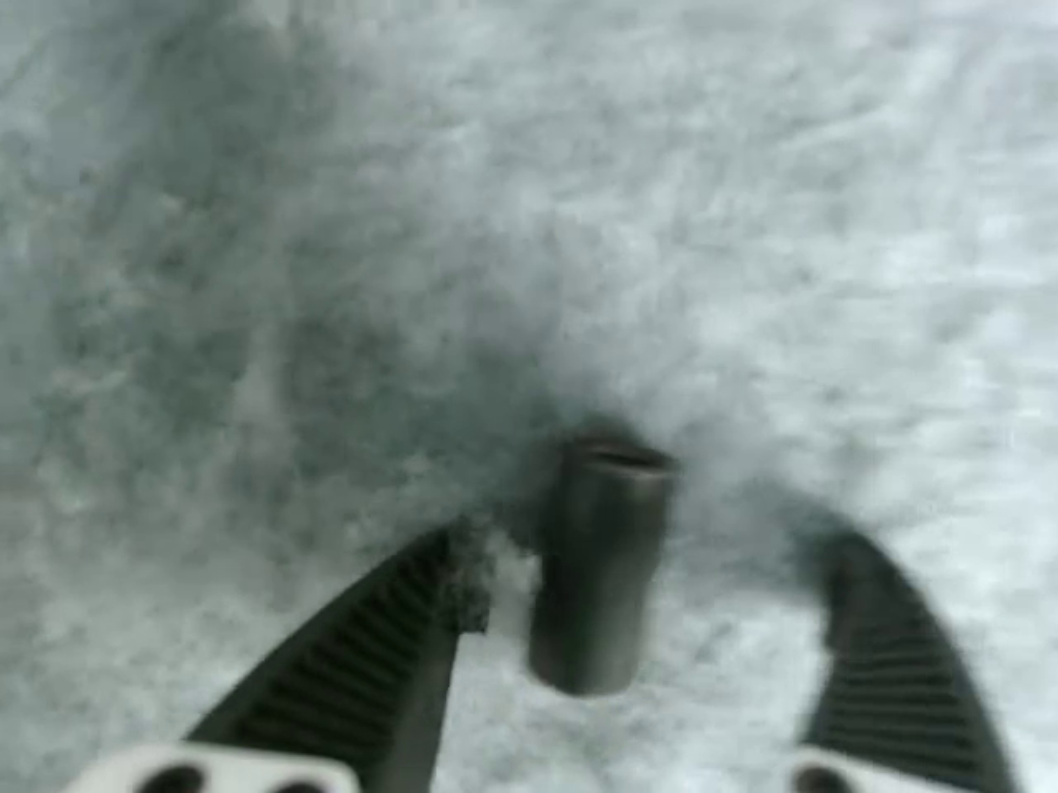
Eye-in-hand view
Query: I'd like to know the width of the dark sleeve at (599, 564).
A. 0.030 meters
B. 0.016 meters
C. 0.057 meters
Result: B
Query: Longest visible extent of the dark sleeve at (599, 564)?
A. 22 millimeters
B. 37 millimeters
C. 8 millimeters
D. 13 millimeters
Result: B
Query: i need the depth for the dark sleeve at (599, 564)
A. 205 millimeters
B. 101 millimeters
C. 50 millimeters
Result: B
